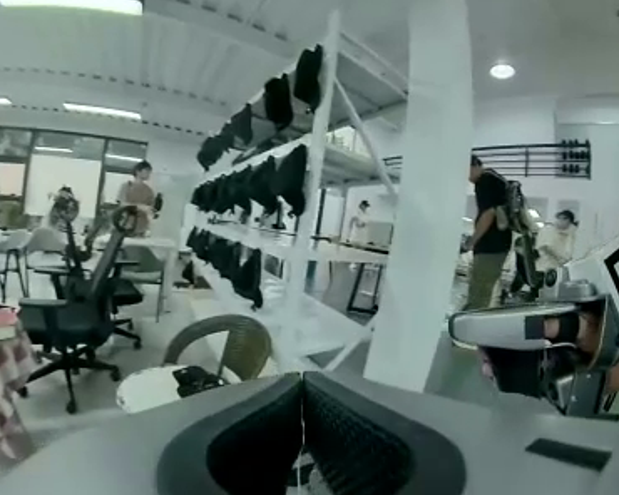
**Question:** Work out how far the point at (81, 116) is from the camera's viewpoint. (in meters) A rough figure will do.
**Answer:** About 3.03 m

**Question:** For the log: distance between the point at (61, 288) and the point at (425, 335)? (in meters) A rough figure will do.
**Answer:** About 2.05 m

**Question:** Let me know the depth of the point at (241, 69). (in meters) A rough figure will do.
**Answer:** About 2.47 m

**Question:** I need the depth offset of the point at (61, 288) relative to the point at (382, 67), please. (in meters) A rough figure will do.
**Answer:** About 0.18 m

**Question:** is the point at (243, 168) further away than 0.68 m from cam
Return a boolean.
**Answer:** True

